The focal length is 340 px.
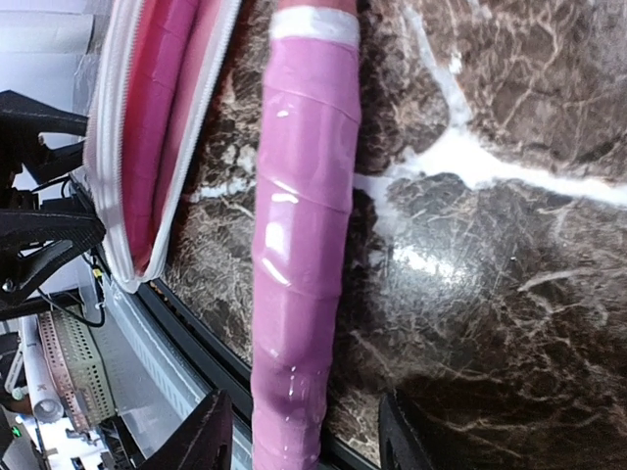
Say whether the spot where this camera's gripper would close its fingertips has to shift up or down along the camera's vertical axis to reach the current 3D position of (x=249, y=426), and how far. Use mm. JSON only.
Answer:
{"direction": "down", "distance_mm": 58}

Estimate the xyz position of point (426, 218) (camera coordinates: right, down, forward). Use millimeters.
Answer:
(31, -4, 82)

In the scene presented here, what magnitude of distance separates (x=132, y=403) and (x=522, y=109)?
1.828 feet

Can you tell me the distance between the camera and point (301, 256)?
84 mm

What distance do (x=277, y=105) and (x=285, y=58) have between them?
1.2cm

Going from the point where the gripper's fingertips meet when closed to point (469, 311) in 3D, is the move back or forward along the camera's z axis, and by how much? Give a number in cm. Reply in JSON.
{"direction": "back", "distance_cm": 1.7}

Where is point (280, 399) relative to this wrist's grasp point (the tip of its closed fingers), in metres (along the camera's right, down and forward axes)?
(-0.008, 0.000, 0.004)

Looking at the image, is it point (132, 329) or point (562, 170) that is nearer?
point (562, 170)

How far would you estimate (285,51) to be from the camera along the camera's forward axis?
0.243ft

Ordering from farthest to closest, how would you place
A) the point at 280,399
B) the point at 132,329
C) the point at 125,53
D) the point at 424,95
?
the point at 132,329 → the point at 125,53 → the point at 280,399 → the point at 424,95

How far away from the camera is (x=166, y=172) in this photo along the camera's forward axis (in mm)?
166

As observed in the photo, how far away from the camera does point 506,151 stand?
0.07 metres

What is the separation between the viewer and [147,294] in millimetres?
251

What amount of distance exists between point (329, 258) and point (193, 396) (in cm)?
18.6

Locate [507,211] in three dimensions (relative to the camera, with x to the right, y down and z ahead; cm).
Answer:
(4.7, -0.5, 6.7)

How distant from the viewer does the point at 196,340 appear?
0.20m

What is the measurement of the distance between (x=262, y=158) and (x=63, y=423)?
376.4 centimetres

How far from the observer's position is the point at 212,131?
14.7 centimetres

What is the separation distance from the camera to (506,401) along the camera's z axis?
0.07m

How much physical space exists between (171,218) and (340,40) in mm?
136

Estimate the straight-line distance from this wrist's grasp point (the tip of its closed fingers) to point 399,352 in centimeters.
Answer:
3.3

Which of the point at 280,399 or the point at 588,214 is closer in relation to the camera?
the point at 588,214

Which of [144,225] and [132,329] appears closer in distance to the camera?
[144,225]

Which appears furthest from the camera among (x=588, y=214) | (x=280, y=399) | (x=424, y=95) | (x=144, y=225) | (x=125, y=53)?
(x=144, y=225)

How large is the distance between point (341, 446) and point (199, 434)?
7.5 centimetres

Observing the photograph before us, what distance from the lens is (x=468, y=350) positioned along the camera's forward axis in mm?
78

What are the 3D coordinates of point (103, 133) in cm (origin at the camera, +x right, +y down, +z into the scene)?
(-9.2, -4.6, 12.9)
